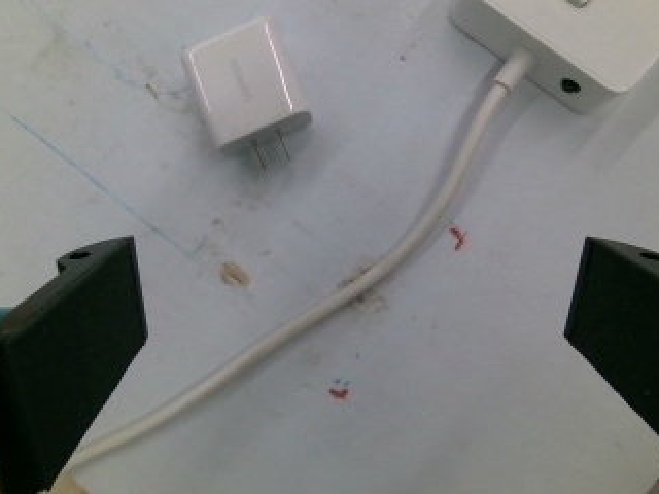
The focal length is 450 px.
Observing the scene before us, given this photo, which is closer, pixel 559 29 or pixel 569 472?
pixel 559 29

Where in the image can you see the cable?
(373,278)

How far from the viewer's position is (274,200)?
0.747ft

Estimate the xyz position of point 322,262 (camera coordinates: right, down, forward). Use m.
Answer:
(-0.004, 0.008, 0.227)

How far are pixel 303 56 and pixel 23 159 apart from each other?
0.525 feet

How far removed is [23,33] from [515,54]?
0.830ft

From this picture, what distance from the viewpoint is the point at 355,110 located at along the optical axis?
22.5cm

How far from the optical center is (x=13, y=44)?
0.770ft

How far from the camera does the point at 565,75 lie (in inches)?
7.86

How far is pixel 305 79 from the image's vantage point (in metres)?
0.227

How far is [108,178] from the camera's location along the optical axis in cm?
23.2

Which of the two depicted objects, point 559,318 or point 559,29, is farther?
point 559,318

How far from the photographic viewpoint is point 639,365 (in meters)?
0.082

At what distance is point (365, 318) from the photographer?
225 millimetres

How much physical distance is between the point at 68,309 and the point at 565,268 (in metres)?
0.217

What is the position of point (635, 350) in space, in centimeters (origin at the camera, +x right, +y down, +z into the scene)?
(5.6, 1.9, 8.3)

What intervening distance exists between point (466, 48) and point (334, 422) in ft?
0.651
